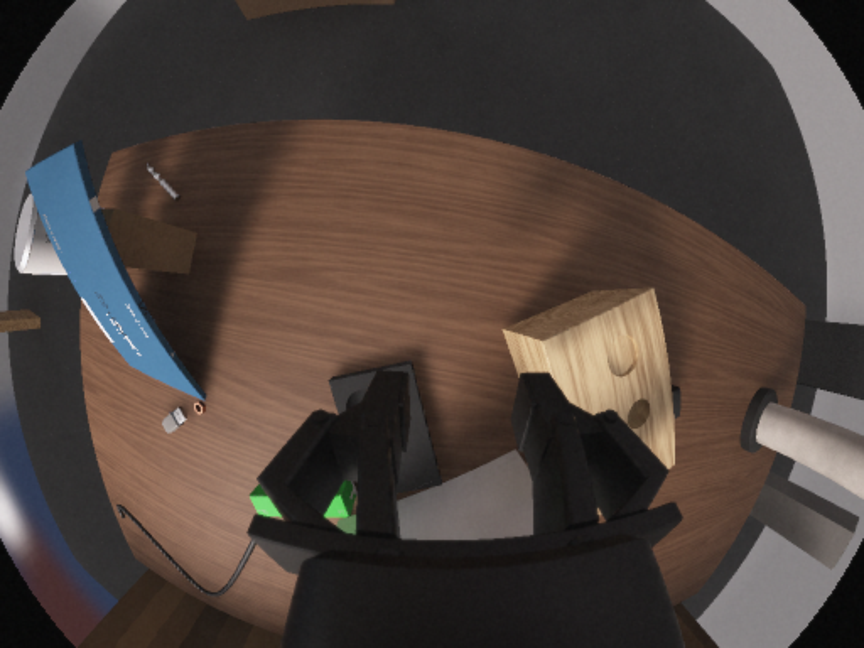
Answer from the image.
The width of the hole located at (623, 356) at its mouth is 22 millimetres.
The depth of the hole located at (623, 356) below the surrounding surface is 4 millimetres.
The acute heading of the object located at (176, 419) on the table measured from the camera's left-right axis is 32 deg.
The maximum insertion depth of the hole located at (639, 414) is 10 millimetres.
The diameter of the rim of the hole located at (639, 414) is 18 millimetres.
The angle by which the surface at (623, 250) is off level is 0 deg.
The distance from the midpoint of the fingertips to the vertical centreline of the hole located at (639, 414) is 109 millimetres.
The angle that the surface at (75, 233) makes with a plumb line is 46 deg.
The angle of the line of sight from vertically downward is 4 deg.
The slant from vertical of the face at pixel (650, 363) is 90 deg.
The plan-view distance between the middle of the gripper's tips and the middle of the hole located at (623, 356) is 89 millimetres.
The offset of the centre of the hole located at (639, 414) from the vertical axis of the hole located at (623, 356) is 38 millimetres.
